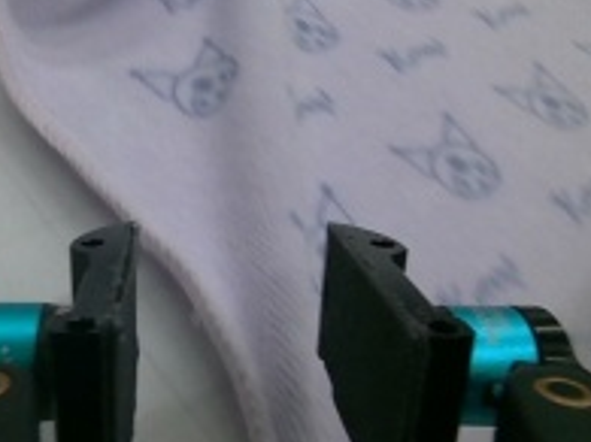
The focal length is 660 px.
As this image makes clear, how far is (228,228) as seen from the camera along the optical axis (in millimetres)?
124

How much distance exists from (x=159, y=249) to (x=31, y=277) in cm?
2.8

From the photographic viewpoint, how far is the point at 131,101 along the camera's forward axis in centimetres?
15.1

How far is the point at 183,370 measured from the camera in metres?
0.110

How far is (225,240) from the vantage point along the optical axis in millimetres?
121

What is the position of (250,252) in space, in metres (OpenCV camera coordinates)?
(-0.009, 0.006, 0.120)

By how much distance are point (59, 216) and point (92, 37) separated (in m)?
0.055

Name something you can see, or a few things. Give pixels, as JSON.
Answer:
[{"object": "towel", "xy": [434, 80]}]

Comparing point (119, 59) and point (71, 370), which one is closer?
point (71, 370)

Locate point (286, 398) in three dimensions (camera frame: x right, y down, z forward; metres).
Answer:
(-0.002, 0.027, 0.100)

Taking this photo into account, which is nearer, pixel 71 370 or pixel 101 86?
pixel 71 370

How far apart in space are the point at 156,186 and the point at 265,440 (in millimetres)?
56

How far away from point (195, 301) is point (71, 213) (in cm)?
3.8

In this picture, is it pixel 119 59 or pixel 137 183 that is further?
pixel 119 59

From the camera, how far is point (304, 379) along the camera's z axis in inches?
4.06

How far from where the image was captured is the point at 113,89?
15.1 cm

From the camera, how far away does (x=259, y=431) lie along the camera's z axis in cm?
9.8

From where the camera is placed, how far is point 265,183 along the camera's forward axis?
137 millimetres
